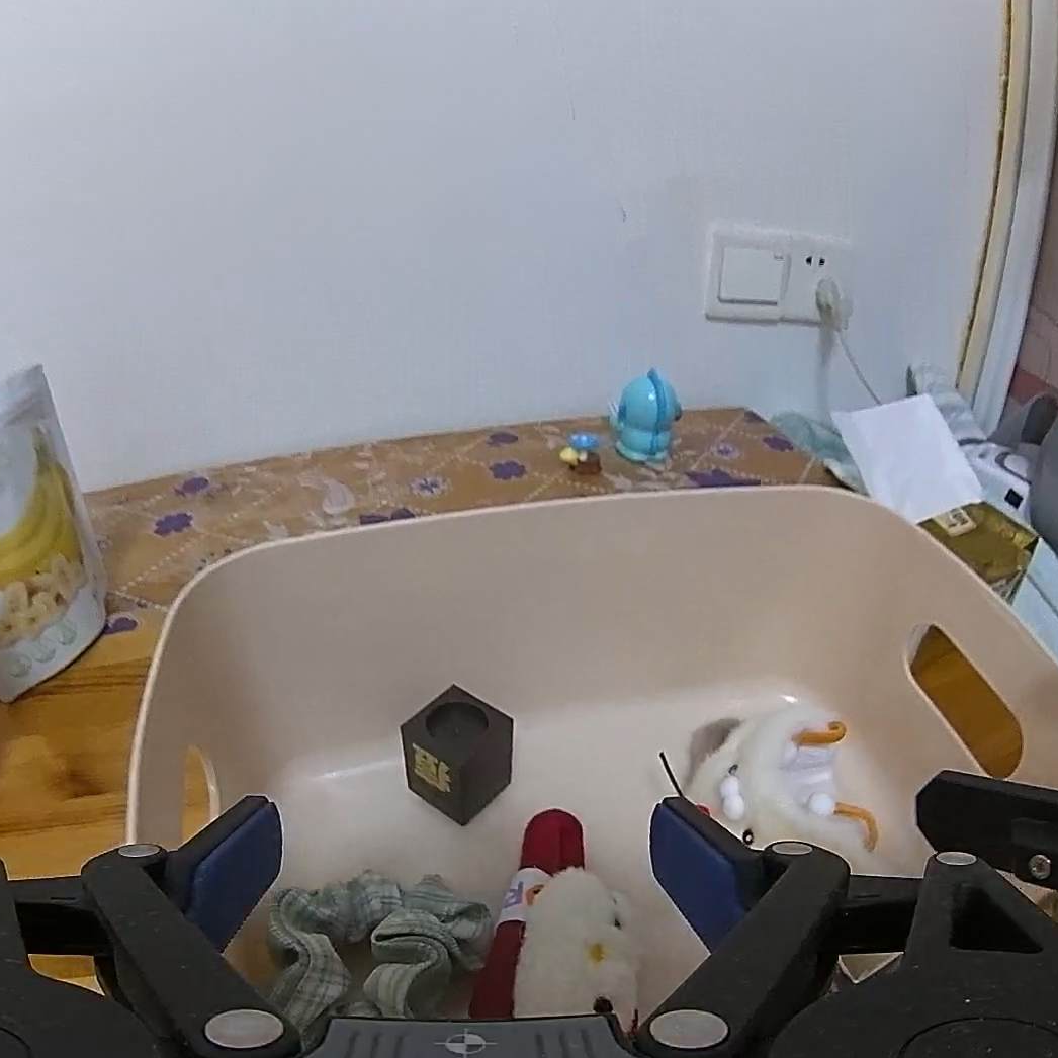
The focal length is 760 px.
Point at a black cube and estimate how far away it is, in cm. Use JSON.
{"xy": [460, 740], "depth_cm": 29.5}
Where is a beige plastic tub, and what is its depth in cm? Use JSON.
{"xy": [612, 621], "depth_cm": 32.1}
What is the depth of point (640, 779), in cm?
32.4
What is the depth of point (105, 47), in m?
0.354
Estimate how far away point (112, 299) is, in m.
0.474
